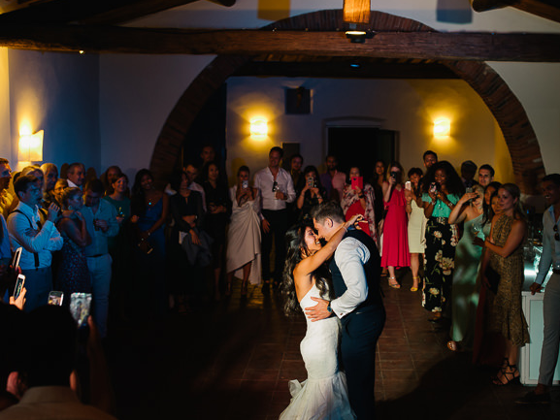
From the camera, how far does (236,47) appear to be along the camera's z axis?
7.66 metres

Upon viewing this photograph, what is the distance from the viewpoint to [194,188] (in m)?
8.10

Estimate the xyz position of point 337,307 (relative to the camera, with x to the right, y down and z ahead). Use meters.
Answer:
(0.29, 0.50, 3.71)

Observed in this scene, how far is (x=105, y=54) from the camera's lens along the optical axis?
30.3 ft

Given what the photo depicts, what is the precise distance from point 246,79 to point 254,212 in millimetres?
5013

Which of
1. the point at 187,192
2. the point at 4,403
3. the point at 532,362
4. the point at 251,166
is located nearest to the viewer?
the point at 4,403

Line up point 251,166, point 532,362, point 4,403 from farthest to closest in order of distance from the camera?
point 251,166 > point 532,362 > point 4,403

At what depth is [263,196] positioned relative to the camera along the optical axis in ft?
29.3

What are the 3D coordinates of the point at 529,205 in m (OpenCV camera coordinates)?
(3.01, -0.06, 8.60)

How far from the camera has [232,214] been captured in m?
8.65

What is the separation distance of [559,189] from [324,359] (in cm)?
235

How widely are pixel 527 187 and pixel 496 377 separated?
3978 mm

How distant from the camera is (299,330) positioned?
7007 millimetres

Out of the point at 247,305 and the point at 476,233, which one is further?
the point at 247,305

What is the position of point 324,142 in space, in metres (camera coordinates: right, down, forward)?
(0.81, -1.23, 13.09)

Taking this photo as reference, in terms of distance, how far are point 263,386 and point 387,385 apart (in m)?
0.94

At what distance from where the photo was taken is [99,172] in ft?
30.1

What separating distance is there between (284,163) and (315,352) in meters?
9.05

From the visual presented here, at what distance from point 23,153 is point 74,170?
482mm

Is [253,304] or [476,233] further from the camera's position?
[253,304]

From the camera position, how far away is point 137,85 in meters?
9.10

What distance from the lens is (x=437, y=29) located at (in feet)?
28.5
